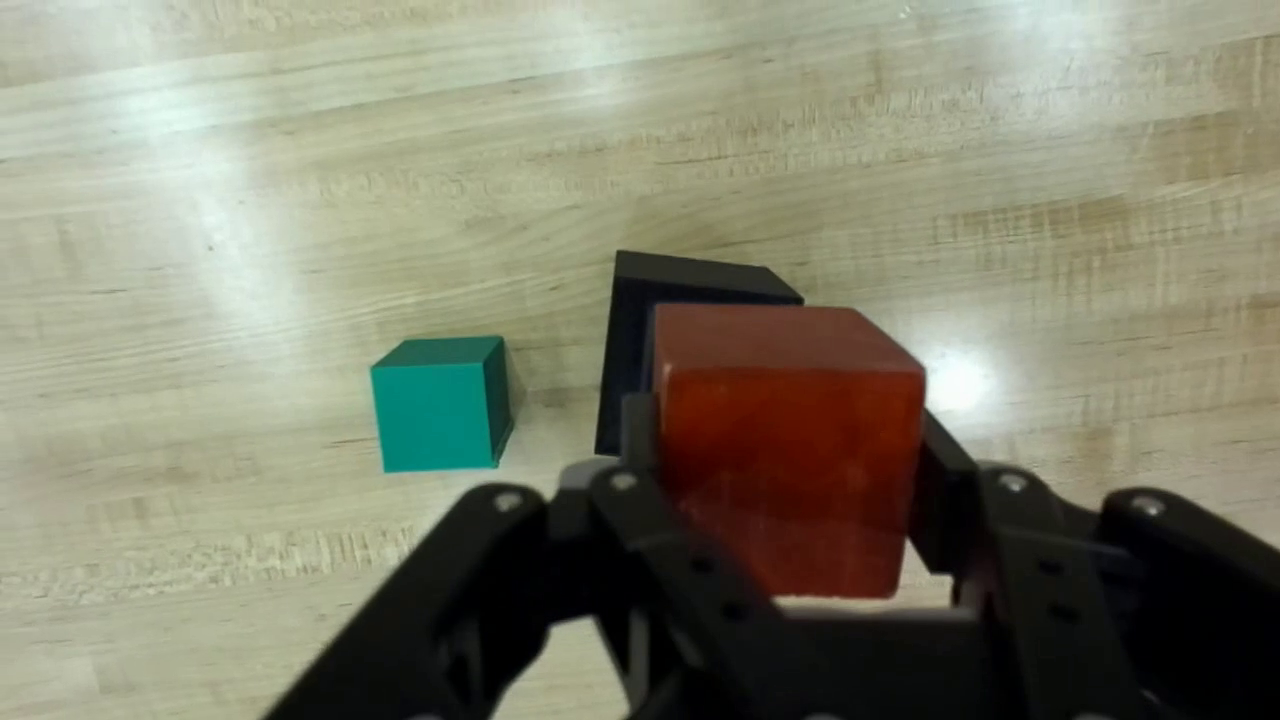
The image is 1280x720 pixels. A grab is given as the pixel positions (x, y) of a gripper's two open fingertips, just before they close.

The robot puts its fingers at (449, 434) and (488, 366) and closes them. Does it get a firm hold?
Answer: No

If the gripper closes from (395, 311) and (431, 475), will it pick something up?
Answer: Yes

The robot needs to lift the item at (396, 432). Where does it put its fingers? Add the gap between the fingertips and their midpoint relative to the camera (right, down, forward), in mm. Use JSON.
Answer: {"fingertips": [[372, 443], [543, 375]], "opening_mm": 82, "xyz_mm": [-80, 21, 317]}

